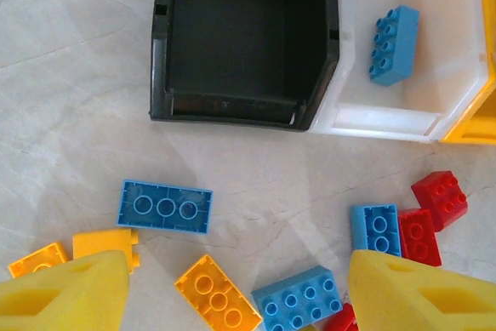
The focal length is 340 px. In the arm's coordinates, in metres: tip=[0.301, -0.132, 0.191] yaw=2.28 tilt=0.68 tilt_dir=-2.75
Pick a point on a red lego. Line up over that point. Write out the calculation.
Red lego: pixel (417, 236)
Spot straight below the gripper: (185, 230)
Error right in the image: about 0.194 m
Error up in the image: about -0.011 m
Image right, in the arm's axes = (cos(yaw), sin(yaw)) = (cos(2.28), sin(2.28)) = (-0.651, 0.759)
Image up, in the arm's axes = (-sin(yaw), cos(yaw)) = (-0.759, -0.651)
Move = error right * image right + error up * image up = 0.194 * (-0.651, 0.759) + (-0.011) * (-0.759, -0.651) = (-0.118, 0.154) m
Goal = tip + move = (0.301, -0.132) + (-0.118, 0.154) = (0.183, 0.022) m
Length of the move = sqrt((-0.118)^2 + 0.154^2) = 0.194 m
Already lined up (within 0.02 m)? 0.194 >= 0.02, so no
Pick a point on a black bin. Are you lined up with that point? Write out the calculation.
Black bin: pixel (160, 38)
Spot straight below the gripper: (185, 230)
Error right in the image: about -0.023 m
Error up in the image: about 0.115 m
Image right, in the arm's axes = (cos(yaw), sin(yaw)) = (cos(2.28), sin(2.28)) = (-0.651, 0.759)
Image up, in the arm's axes = (-sin(yaw), cos(yaw)) = (-0.759, -0.651)
Move = error right * image right + error up * image up = -0.023 * (-0.651, 0.759) + 0.115 * (-0.759, -0.651) = (-0.072, -0.092) m
Goal = tip + move = (0.301, -0.132) + (-0.072, -0.092) = (0.229, -0.224) m
Length of the move = sqrt((-0.072)^2 + (-0.092)^2) = 0.117 m
Lined up (within 0.02 m)? 0.117 >= 0.02, so no
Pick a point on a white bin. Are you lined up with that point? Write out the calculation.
White bin: pixel (385, 122)
Spot straight below the gripper: (185, 230)
Error right in the image: about 0.155 m
Error up in the image: about 0.081 m
Image right, in the arm's axes = (cos(yaw), sin(yaw)) = (cos(2.28), sin(2.28)) = (-0.651, 0.759)
Image up, in the arm's axes = (-sin(yaw), cos(yaw)) = (-0.759, -0.651)
Move = error right * image right + error up * image up = 0.155 * (-0.651, 0.759) + 0.081 * (-0.759, -0.651) = (-0.162, 0.065) m
Goal = tip + move = (0.301, -0.132) + (-0.162, 0.065) = (0.139, -0.067) m
Length of the move = sqrt((-0.162)^2 + 0.065^2) = 0.175 m
Lined up (within 0.02 m)? 0.175 >= 0.02, so no
